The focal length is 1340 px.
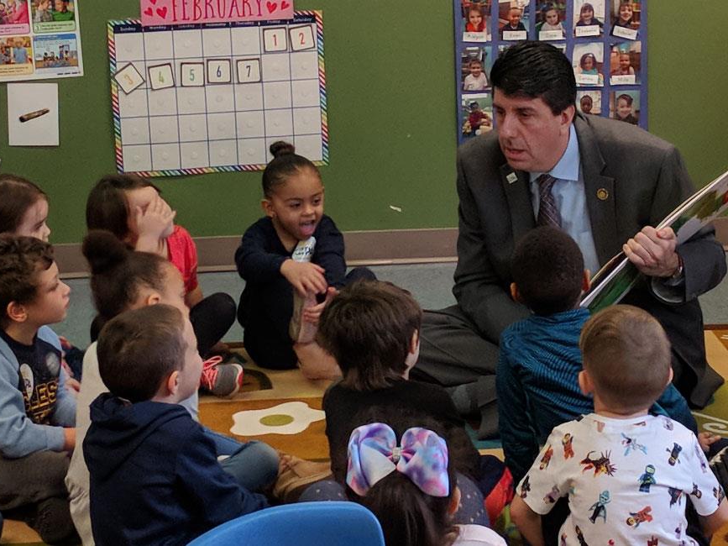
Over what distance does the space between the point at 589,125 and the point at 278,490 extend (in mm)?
1148

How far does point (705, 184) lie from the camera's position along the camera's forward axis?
451 centimetres

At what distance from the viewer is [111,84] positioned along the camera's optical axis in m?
4.44

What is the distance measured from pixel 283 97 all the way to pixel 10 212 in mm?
1611

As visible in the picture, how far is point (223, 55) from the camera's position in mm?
4427

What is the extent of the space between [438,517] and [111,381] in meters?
0.58

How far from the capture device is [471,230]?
10.9 feet

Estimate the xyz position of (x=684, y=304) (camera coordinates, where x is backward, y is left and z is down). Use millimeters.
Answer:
(-3133, -751, 74)

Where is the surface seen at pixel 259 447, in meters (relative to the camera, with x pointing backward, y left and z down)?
(-2.75, 0.22, 0.36)

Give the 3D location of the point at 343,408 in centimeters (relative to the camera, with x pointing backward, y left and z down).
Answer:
(-249, 4, 25)

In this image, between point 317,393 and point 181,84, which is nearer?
point 317,393

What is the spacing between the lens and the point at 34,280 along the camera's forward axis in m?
2.69

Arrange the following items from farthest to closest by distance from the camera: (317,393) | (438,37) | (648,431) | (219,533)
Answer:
(438,37) > (317,393) > (648,431) > (219,533)

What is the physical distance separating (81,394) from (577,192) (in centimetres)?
129

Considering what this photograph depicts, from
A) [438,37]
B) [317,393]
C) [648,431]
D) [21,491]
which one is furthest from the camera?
[438,37]

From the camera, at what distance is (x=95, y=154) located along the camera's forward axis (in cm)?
450

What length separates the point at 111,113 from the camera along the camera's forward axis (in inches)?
176

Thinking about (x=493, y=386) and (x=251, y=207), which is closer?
(x=493, y=386)

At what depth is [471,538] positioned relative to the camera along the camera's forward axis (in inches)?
84.3

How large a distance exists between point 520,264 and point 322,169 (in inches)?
81.5

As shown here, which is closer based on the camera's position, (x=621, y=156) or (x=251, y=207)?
(x=621, y=156)

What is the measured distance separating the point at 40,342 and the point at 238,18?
1.86 meters

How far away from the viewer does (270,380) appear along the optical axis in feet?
11.7
